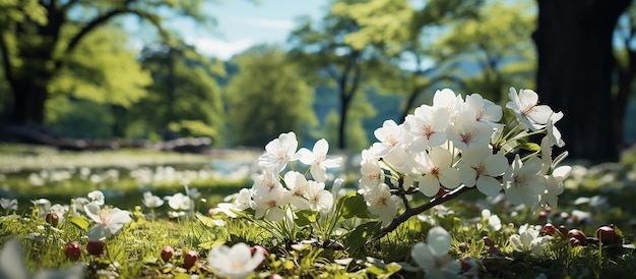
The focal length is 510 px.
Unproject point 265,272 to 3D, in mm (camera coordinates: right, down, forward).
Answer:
(-180, 457, 1745)

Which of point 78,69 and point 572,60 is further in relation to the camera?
point 78,69

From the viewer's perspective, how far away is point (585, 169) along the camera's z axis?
28.2 ft

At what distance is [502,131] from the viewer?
1922 millimetres

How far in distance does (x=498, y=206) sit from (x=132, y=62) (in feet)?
89.3

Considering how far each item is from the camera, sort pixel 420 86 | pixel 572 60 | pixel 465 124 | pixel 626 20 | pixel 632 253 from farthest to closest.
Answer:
1. pixel 420 86
2. pixel 626 20
3. pixel 572 60
4. pixel 632 253
5. pixel 465 124

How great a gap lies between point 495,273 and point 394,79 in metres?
34.6

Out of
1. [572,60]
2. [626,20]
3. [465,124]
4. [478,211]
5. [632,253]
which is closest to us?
[465,124]

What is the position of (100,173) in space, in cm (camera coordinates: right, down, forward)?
(-408, 64, 948)

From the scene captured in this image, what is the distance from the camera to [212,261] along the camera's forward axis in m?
1.36

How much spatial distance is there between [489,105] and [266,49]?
168 ft

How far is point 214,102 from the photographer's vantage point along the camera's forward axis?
4869 centimetres

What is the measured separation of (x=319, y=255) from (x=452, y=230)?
979 mm

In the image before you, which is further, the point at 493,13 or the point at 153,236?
the point at 493,13

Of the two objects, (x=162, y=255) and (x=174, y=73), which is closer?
(x=162, y=255)

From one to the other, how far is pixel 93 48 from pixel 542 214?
87.2 feet

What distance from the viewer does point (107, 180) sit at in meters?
7.52

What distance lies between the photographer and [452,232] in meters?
2.63

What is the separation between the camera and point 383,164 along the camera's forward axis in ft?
6.44

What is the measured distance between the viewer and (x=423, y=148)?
178 cm

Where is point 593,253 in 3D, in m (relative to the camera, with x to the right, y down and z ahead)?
(1.19, 0.49, 2.19)

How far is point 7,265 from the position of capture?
3.22ft

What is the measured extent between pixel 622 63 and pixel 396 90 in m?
13.9
